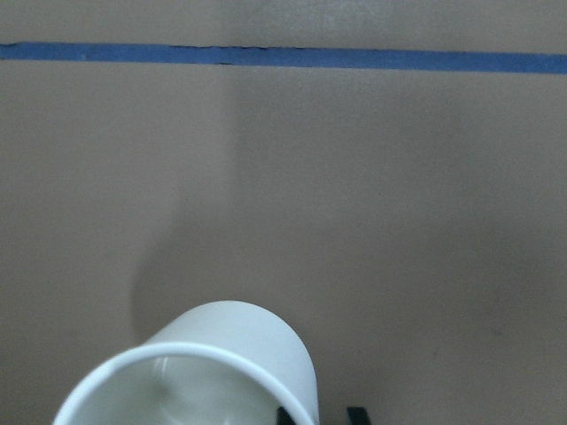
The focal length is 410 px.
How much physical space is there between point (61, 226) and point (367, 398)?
0.189 meters

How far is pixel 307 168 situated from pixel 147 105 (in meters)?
0.094

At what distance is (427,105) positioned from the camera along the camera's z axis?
21.2 cm

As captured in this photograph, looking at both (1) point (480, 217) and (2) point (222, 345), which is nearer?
(2) point (222, 345)

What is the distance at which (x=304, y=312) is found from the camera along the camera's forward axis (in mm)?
217

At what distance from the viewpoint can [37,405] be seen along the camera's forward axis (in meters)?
0.227

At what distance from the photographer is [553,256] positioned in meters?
0.208

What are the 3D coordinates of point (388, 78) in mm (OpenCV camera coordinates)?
(54, -69, 213)

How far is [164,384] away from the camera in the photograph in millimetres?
216

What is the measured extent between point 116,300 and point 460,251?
0.607ft

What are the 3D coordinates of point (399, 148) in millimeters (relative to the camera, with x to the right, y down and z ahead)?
(60, -33, 213)

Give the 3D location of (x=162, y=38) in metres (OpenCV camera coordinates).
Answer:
(-0.066, -0.094, 0.222)

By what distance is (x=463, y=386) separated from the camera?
21.1 cm

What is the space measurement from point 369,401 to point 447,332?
5.4 cm

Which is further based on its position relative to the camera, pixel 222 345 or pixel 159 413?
pixel 159 413

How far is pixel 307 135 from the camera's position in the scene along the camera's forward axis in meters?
0.217

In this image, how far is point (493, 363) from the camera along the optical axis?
210 mm

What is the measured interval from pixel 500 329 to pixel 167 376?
17.5cm

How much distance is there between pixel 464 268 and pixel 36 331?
234 mm

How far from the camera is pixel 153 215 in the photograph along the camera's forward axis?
0.729 feet
